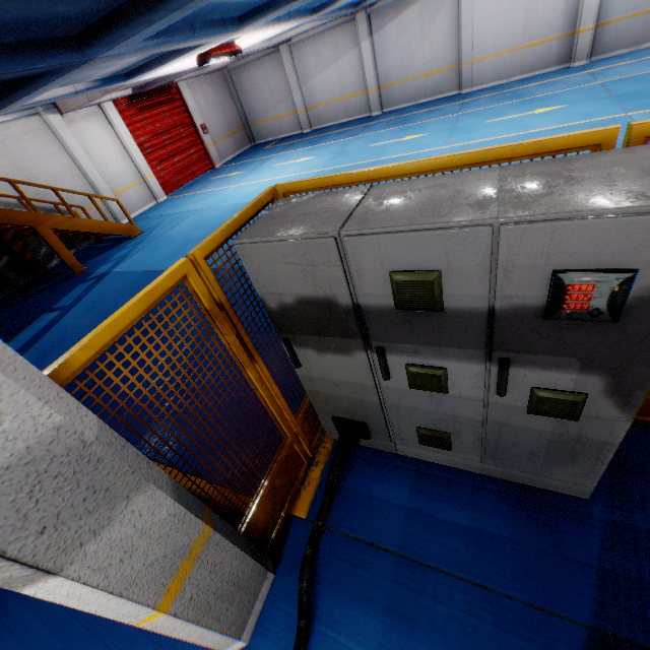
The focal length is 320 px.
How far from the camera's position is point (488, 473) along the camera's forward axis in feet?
8.52

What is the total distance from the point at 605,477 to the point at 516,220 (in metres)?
2.32

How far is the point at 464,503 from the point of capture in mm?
2520

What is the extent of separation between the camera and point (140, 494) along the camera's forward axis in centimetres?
148

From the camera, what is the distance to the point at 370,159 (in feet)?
34.1

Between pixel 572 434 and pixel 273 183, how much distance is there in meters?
11.6

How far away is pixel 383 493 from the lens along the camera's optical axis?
2.74m

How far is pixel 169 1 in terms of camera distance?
3.71 metres

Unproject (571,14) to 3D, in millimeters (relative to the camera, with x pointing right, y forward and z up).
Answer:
(8881, 11719, 11188)

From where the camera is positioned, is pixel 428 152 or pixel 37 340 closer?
pixel 37 340

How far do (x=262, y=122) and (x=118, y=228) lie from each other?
39.7ft

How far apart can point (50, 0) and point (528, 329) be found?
5030mm

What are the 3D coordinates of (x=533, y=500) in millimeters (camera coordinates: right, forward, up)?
(1549, 2412, -1300)

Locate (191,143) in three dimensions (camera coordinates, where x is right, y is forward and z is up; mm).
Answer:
(-6575, 16000, 8925)

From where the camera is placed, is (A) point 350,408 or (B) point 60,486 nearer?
(B) point 60,486

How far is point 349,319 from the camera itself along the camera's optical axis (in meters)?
1.96

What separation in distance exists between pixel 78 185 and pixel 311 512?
14.2 metres

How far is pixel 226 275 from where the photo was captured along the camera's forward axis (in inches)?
268

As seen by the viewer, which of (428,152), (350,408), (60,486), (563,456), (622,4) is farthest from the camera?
(622,4)

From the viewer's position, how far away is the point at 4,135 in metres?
9.95

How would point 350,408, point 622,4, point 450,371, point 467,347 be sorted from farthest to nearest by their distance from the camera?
point 622,4, point 350,408, point 450,371, point 467,347

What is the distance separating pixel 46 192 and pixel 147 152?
183 inches

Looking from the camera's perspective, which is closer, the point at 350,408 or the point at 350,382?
the point at 350,382
